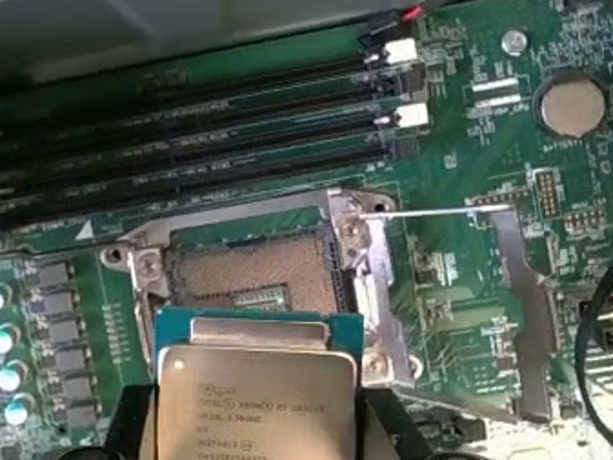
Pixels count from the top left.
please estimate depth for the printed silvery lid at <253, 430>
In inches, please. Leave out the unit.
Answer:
5.6
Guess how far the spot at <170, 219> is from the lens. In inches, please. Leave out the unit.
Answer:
9.9
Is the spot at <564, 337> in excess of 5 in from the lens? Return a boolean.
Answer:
true
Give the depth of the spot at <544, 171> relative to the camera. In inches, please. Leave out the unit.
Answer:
10.1
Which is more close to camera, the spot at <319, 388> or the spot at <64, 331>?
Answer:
spot at <319, 388>
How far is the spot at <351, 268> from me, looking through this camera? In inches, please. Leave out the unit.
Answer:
9.9
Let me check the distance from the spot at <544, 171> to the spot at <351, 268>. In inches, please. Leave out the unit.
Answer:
2.9
